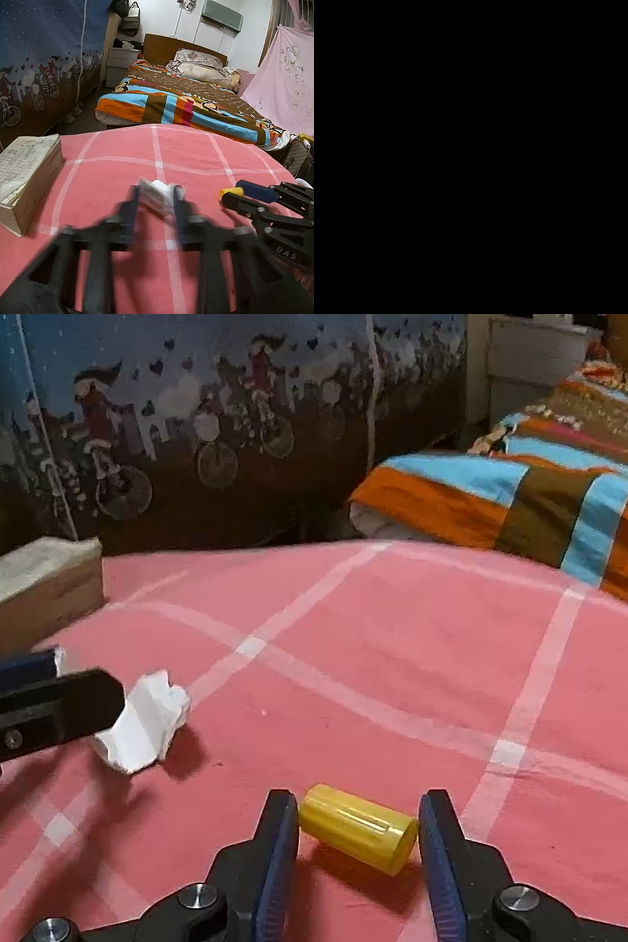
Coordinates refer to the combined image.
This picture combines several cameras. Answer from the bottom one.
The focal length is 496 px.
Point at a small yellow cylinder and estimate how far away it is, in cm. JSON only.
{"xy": [355, 837], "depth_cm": 11.4}
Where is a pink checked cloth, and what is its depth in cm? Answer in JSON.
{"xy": [595, 717], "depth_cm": 14.8}
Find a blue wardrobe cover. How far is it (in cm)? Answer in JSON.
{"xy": [210, 325], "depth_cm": 66.7}
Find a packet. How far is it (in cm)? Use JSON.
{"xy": [144, 727], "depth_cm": 14.8}
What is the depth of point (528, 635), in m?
0.184
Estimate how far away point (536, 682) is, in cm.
16.5
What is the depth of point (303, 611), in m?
0.209
